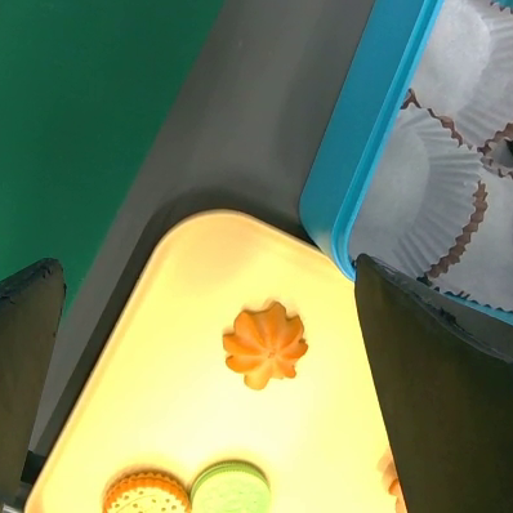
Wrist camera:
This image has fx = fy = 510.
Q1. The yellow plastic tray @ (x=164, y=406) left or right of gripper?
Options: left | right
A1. left

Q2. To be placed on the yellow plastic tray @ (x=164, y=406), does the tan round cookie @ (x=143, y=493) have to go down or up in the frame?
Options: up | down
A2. up

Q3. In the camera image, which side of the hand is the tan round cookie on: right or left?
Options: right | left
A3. left

